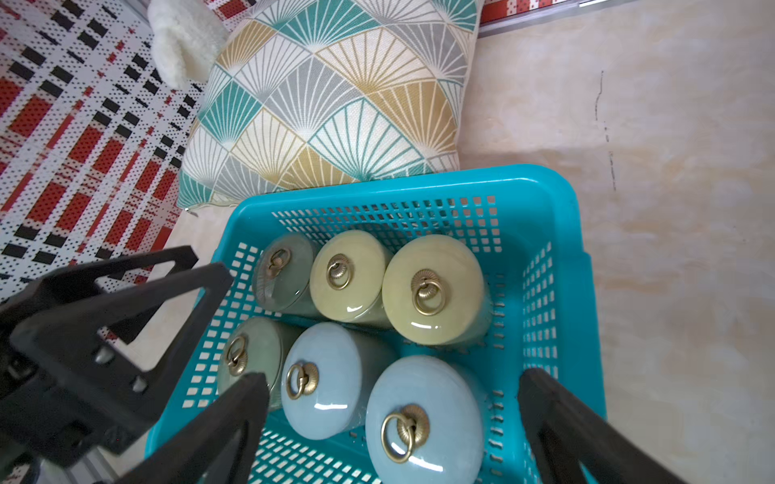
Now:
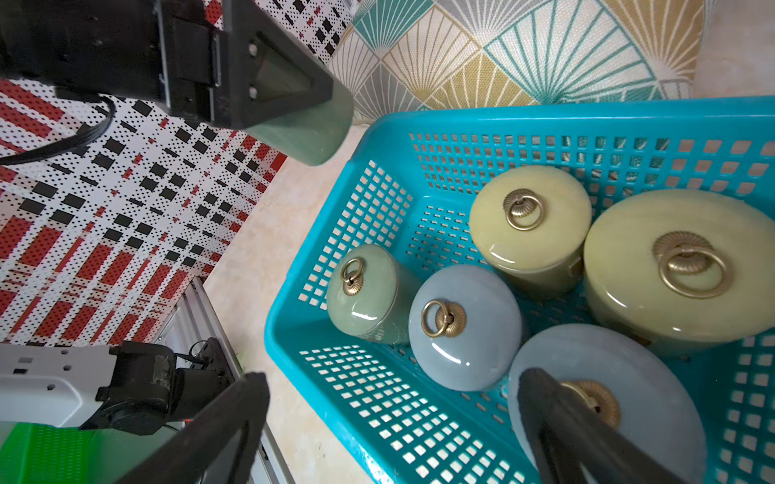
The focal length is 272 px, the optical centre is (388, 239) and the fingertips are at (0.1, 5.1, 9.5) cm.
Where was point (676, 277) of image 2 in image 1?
[424, 303]
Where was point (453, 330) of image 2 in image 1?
[312, 387]
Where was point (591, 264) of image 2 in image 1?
[386, 305]
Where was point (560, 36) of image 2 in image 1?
[354, 134]
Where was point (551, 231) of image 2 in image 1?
[358, 285]
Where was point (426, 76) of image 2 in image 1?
[271, 164]
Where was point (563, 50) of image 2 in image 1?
[359, 144]
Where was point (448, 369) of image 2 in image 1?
[317, 421]
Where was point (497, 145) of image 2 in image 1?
[333, 214]
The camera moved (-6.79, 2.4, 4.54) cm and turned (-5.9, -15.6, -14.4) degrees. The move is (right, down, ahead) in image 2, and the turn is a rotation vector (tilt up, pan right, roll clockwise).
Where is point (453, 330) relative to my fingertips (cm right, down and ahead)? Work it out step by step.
In image 1: (312, 387)
Lens distortion: small
Corrected for the turn = (312, 387) rotated by (5.9, 15.6, 14.4) degrees = (361, 334)
Shift in x = 361 − 453 = -92 px
Pixels from centre = 361 − 388 = -27 px
Depth = (focal length × move right − pixels from centre × move ahead) / shift = (272 × (-6.79) − (-27) × 4.54) / (-92) = (-1846.88 − (-122.58)) / (-92) = -1724.3 / (-92) = 18.7 cm
Right of the camera ≈ 4.5 cm
Down from the camera ≈ 5.9 cm
From the fingertips = (right, down, depth) − fingertips = (4.5, 5.9, 18.7) − (0.1, 5.1, 9.5) = (4.4, 0.8, 9.2) cm
Would the fingertips close on that exact spot? no
